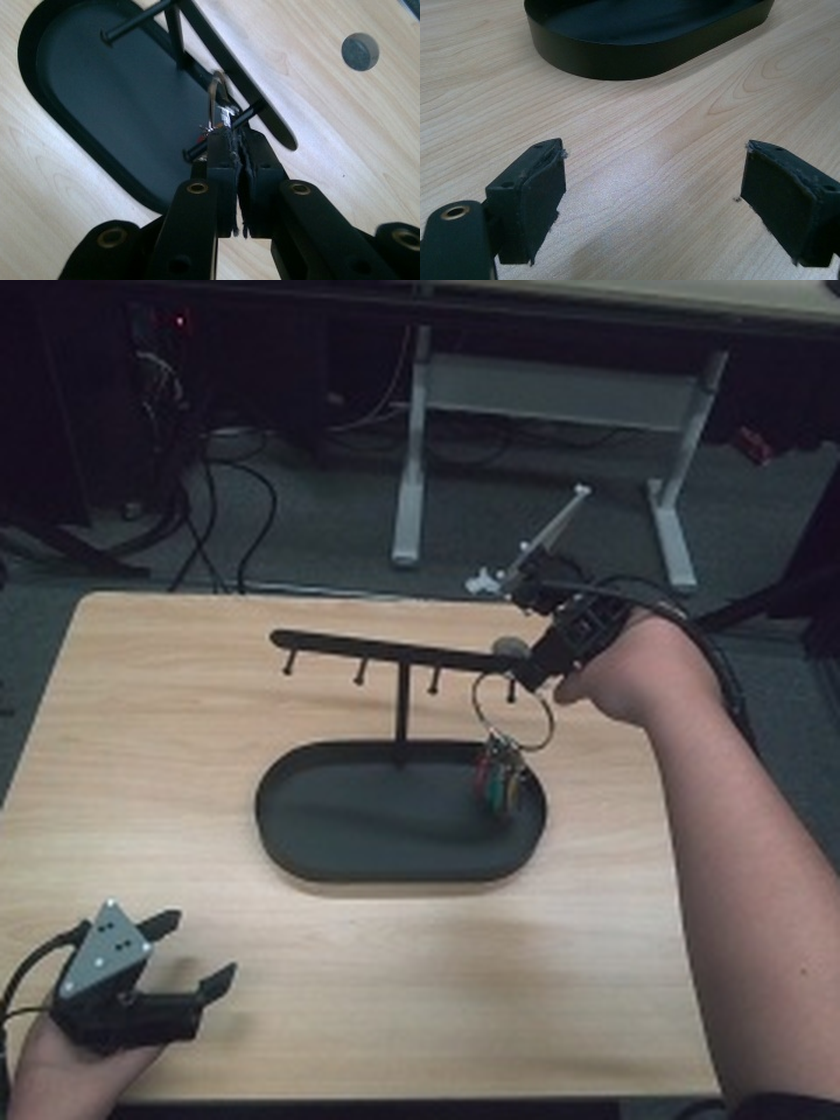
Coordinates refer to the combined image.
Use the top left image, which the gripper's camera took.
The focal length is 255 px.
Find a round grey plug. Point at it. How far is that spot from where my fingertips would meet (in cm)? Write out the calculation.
Where the fingertips would meet: pixel (233, 154), depth ≈ 11.2 cm
Round grey plug: pixel (358, 49), depth ≈ 32.2 cm
Ahead = object depth − fingertip depth = 32.2 − 11.2 = 21.0 cm
Right of the fingertips ≈ 17.7 cm
Down from the fingertips ≈ -12.2 cm
Distance = √(ahead² + right² + down²) = √(21.0² + 17.7² + (-12.2)²) = 30.1 cm
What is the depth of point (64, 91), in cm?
29.9
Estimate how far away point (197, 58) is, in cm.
30.9
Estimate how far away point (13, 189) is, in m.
0.29
